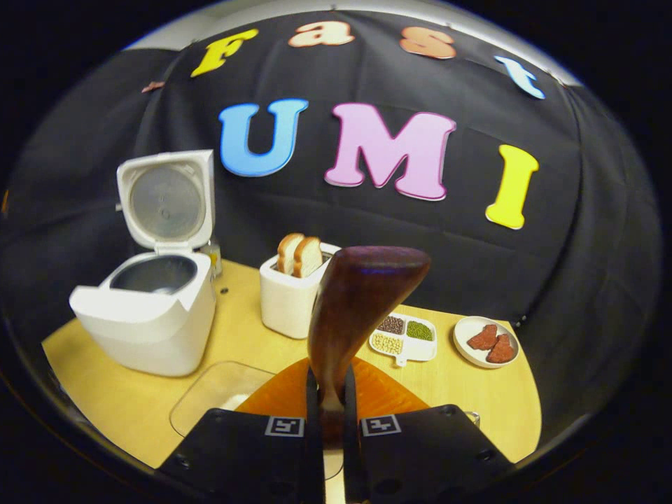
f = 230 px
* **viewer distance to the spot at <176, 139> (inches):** 23.8
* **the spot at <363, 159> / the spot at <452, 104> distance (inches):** 14.4
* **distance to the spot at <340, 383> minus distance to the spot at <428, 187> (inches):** -19.2
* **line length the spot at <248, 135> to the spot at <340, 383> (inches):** 31.2
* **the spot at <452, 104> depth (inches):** 18.2
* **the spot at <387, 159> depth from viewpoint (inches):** 22.8
